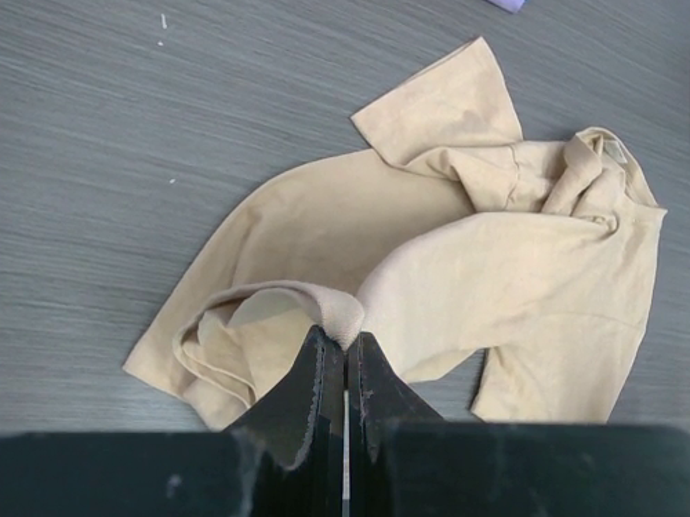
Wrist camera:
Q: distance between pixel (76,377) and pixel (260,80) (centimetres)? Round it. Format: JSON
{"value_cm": 25}

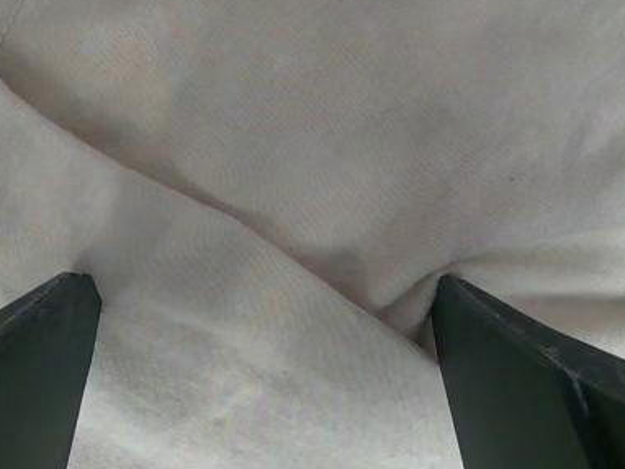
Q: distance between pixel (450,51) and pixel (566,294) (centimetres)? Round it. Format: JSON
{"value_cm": 6}

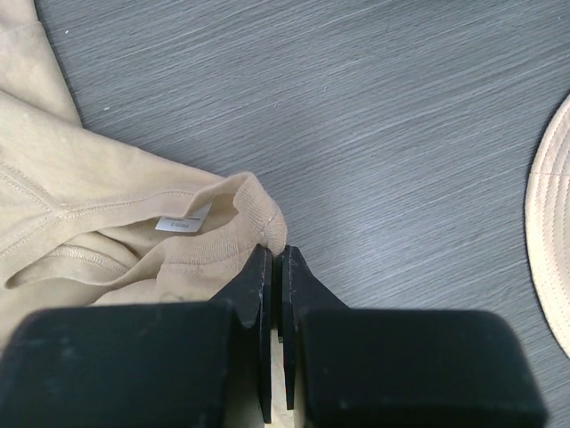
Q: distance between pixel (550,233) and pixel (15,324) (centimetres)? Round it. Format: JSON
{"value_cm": 39}

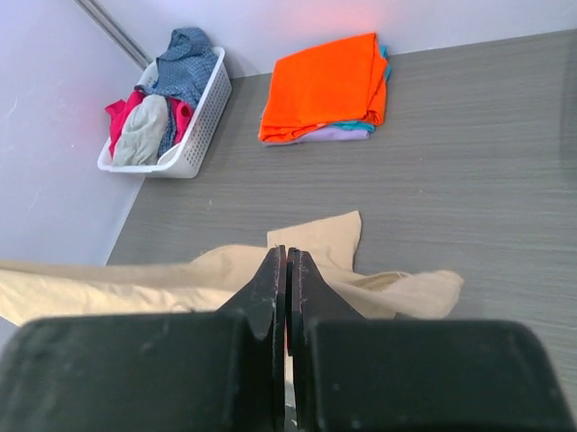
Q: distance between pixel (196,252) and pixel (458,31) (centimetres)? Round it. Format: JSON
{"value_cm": 67}

